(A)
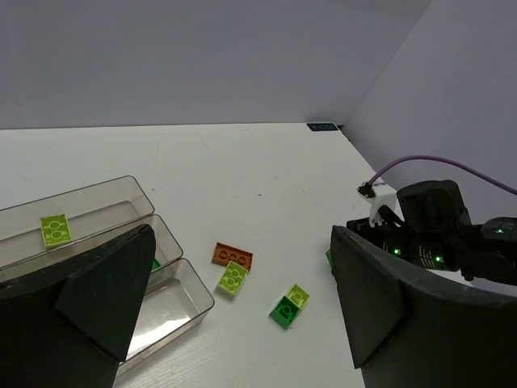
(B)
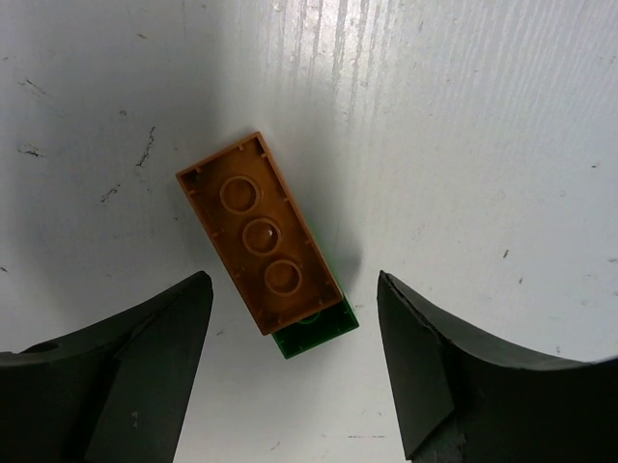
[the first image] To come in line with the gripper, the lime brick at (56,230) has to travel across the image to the right.
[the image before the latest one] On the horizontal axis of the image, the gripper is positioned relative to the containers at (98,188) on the right.
